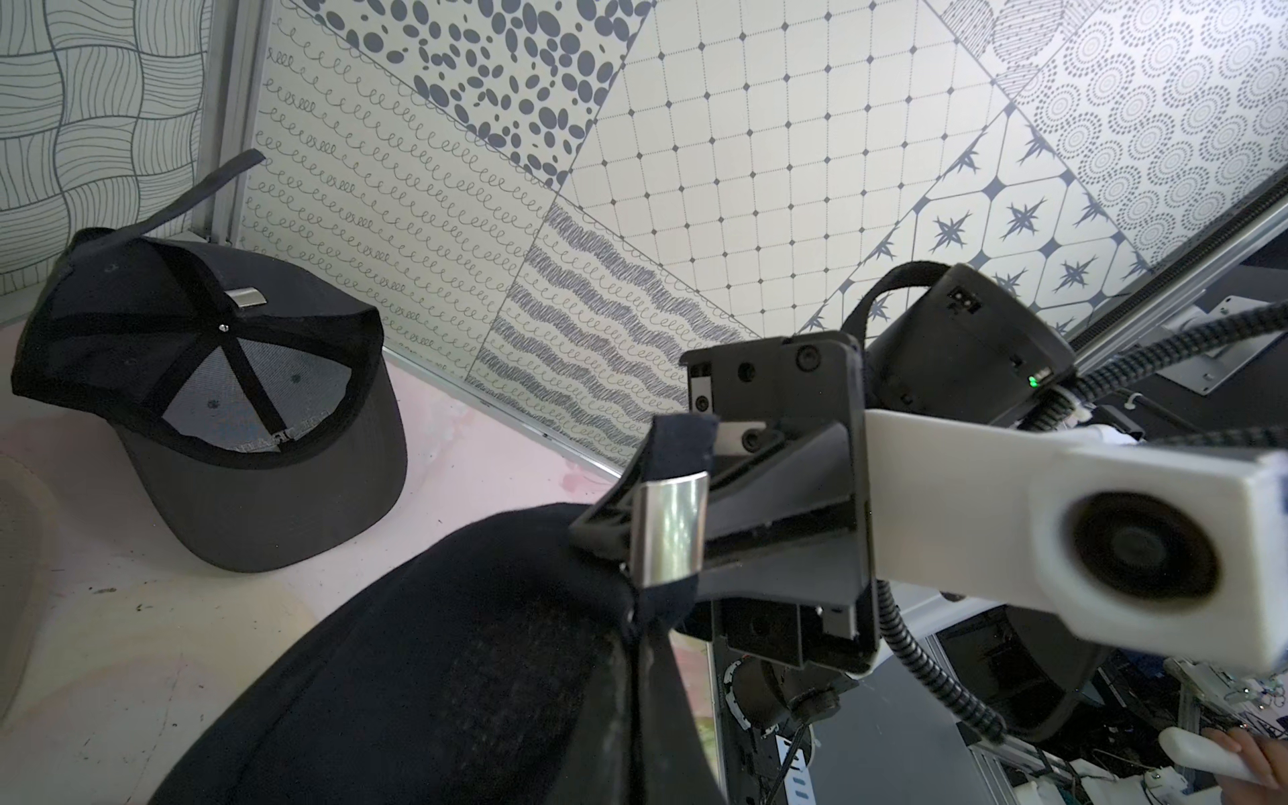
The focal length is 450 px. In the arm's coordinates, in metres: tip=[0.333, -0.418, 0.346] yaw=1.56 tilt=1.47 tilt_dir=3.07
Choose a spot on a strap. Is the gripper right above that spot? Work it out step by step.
Strap: pixel (679, 440)
Going straight down, the gripper lands at: (635, 647)
Error right in the image ≈ -0.011 m, ignoring height (the point only appears right of the landing spot because of the viewpoint)
Error up in the image ≈ 0.018 m
Image right, in the arm's axes = (cos(yaw), sin(yaw)) = (cos(1.56), sin(1.56)) = (0.011, 1.000)
Image up, in the arm's axes = (-sin(yaw), cos(yaw)) = (-1.000, 0.011)
Move = error right · image right + error up · image up = -0.011 · (0.011, 1.000) + 0.018 · (-1.000, 0.011) = (-0.018, -0.011) m
New position = tip + move = (0.333, -0.418) + (-0.018, -0.011) = (0.315, -0.429) m
Distance to move = √((-0.018)² + (-0.011)²) = 0.021 m
Lined up (within 0.02 m)? 0.021 ≥ 0.02, so no
